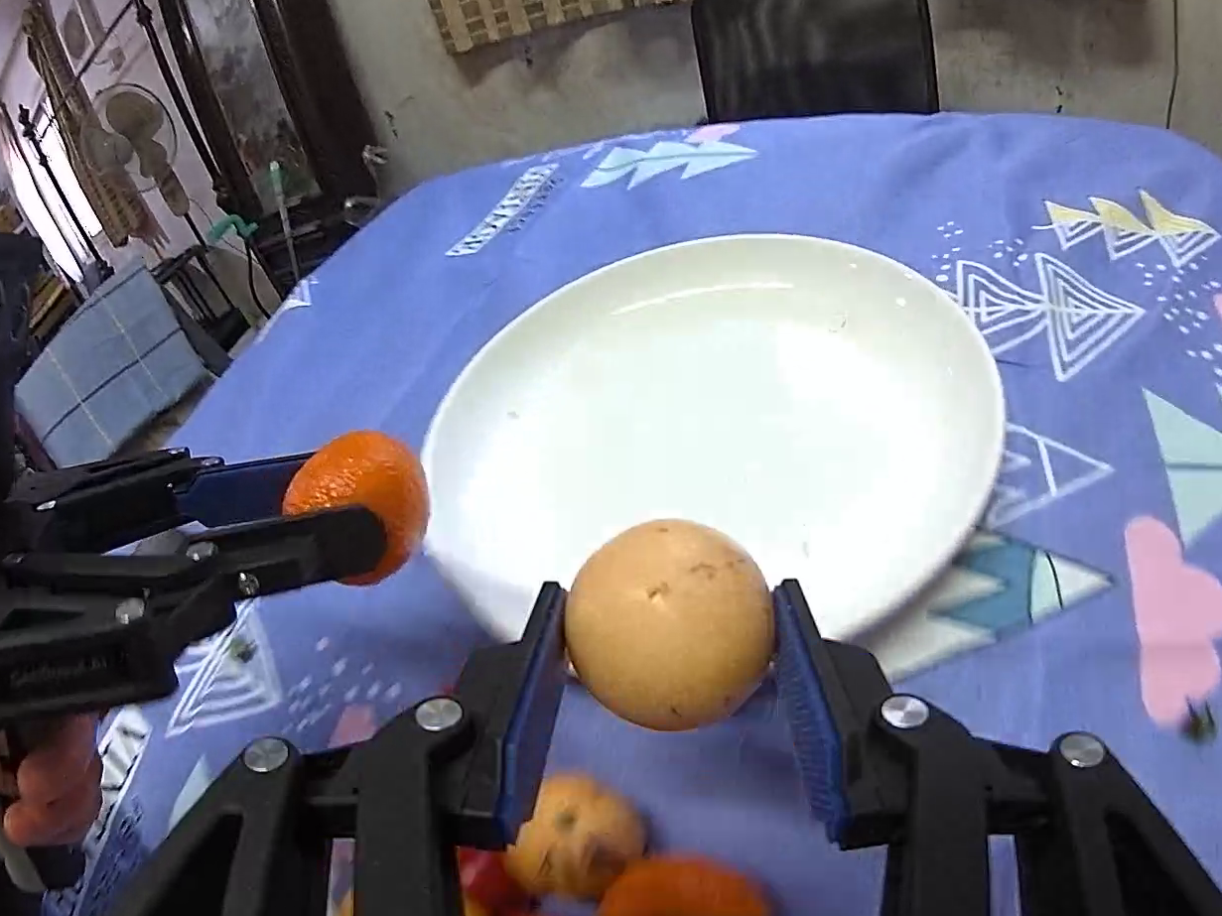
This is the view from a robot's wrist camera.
Does the pale yellow round fruit at column 668, row 612 stretch wider than 90 mm?
A. Yes
B. No
B
Determine the distance from the pale yellow round fruit at column 668, row 612 to the white plate at column 789, row 393.
A. 196 mm
B. 292 mm
A
Find the depth of the pale yellow round fruit at column 668, row 612.
A. 103 mm
B. 53 mm
A
